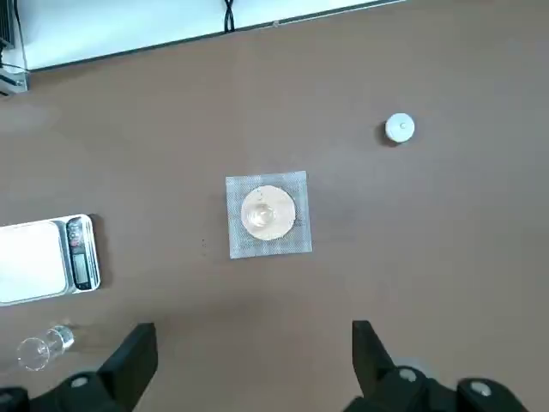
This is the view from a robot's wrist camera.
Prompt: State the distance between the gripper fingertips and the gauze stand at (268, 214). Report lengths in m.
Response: around 0.353m

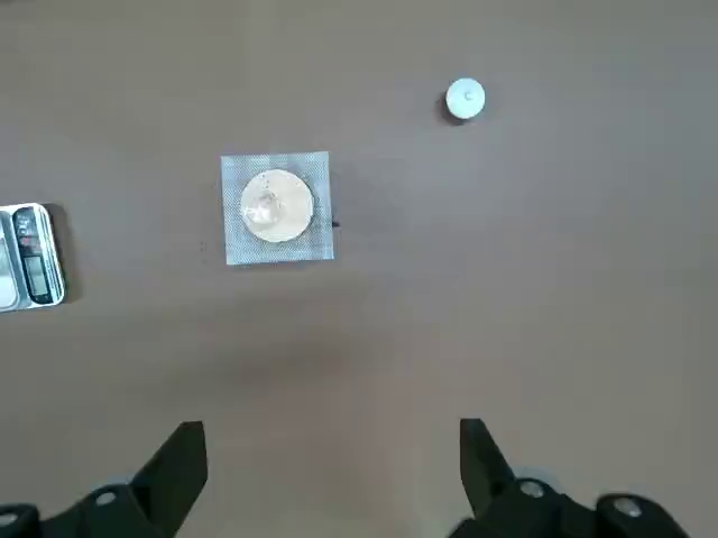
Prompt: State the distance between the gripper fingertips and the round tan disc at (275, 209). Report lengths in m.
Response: around 0.375m

